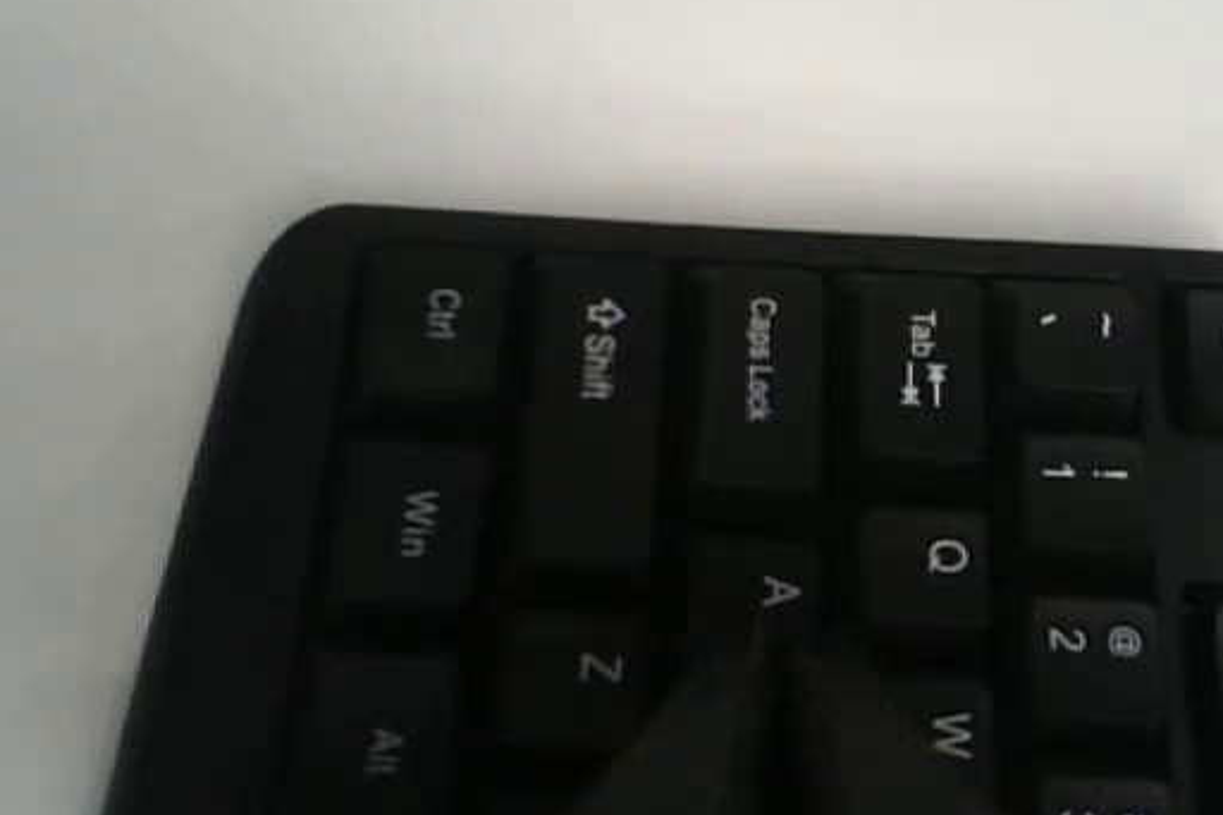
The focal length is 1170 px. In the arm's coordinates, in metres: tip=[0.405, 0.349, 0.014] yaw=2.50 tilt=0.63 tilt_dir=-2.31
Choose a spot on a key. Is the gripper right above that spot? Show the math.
Key: pixel (770, 586)
Where the gripper would land: (758, 761)
Gap right in the image ~ 0.000 m
Gap up in the image ~ 0.019 m
Image right, in the arm's axes = (cos(yaw), sin(yaw)) = (cos(2.50), sin(2.50)) = (-0.801, 0.598)
Image up, in the arm's axes = (-sin(yaw), cos(yaw)) = (-0.598, -0.801)
Move = gap right * image right + gap up * image up = 0.000 * (-0.801, 0.598) + 0.019 * (-0.598, -0.801) = (-0.011, -0.015) m
Goal = tip + move = (0.405, 0.349) + (-0.011, -0.015) = (0.394, 0.334) m
Distance to move = sqrt((-0.011)**2 + (-0.015)**2) = 0.019 m
Lined up (within 0.02 m)? 0.019 < 0.02, so yes
